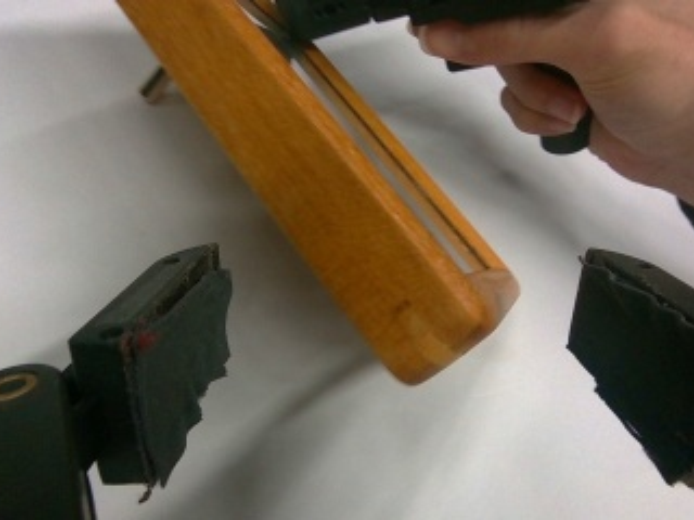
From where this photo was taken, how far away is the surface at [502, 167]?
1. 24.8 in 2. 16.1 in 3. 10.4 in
3
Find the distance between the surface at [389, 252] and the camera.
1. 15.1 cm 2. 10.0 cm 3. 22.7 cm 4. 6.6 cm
2
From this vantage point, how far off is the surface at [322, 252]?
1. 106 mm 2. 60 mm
1
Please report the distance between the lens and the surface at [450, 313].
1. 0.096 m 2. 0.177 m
1
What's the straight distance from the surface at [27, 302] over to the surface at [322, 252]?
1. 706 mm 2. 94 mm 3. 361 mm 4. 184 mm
2
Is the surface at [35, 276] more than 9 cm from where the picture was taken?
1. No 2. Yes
2
